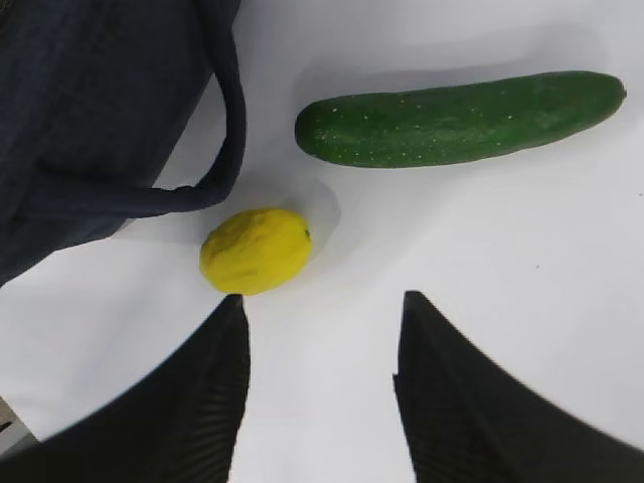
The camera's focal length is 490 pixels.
Suppose the lens faces north horizontally: is the cucumber more to the east or west of the image centre?

East

Suppose the robot is aiming for the cucumber but is positioned above the lemon by mistake. To fix this, should it move left or right?

Right

